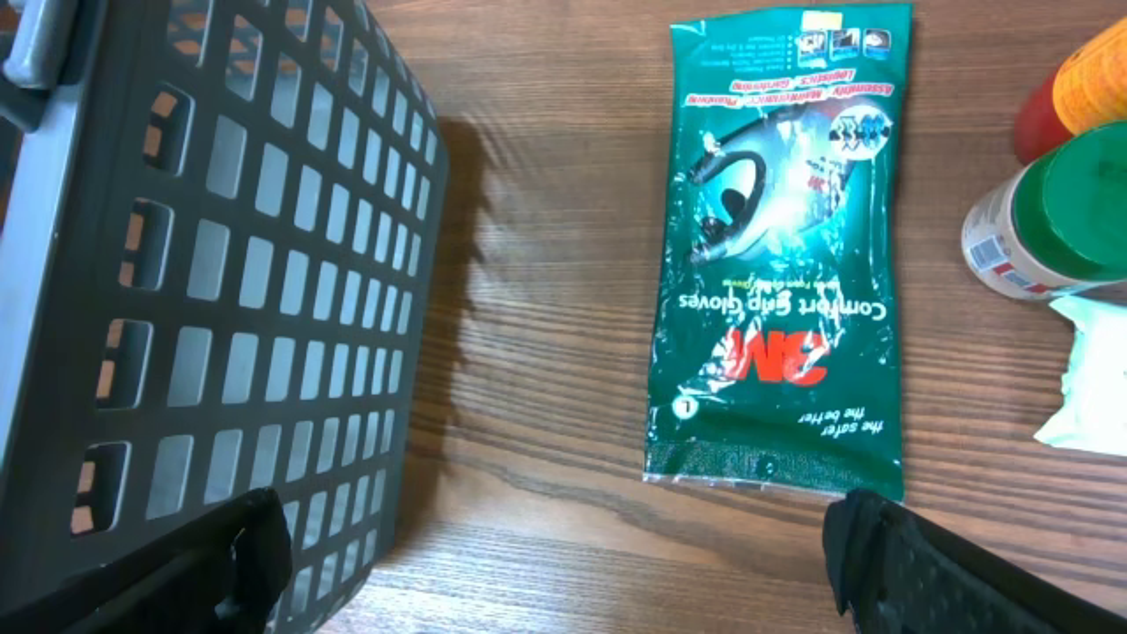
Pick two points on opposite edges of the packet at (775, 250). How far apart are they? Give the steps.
Actual size ≈ 12.6 cm
Edge pixels: (664, 249), (889, 252)
Size in the image = √((889 − 664)² + (252 − 249)²) = 225 px
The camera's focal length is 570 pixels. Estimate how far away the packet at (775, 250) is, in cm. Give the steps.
Distance = focal length × actual size / size in the image = 570 × 12.6 / 225 = 31.9 cm
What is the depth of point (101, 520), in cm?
16.2
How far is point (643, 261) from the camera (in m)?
0.373
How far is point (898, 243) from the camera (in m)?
0.336
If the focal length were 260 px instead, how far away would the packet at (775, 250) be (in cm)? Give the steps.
Distance = focal length × actual size / size in the image = 260 × 12.6 / 225 = 14.6 cm
